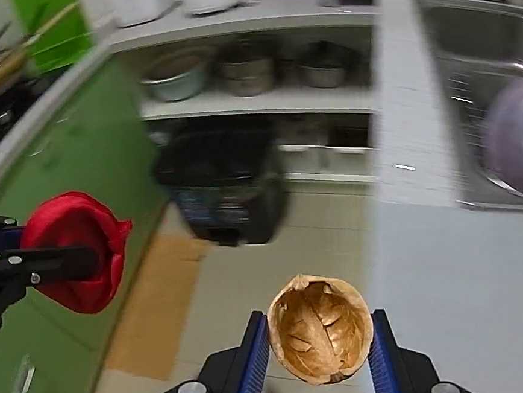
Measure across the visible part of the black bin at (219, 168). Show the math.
Real span ≈ 48.7 cm
Edge pixels: (216, 118), (225, 244)
Apparent span = sqrt((225 - 216)^2 + (244 - 118)^2) = 126 px
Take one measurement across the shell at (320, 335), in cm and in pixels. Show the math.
Real span ≈ 3.5 cm
Edge pixels: (320, 276), (320, 384)
Apparent span = 384 - 276 = 108 px
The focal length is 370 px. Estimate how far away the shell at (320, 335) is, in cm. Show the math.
Distance = focal length * real span / apparent span = 370 * 3.5 / 108 = 12.0 cm
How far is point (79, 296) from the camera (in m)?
0.167
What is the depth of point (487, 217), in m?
0.359
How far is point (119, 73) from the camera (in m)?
1.110
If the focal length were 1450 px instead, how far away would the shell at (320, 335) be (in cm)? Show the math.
Distance = focal length * real span / apparent span = 1450 * 3.5 / 108 = 47.0 cm
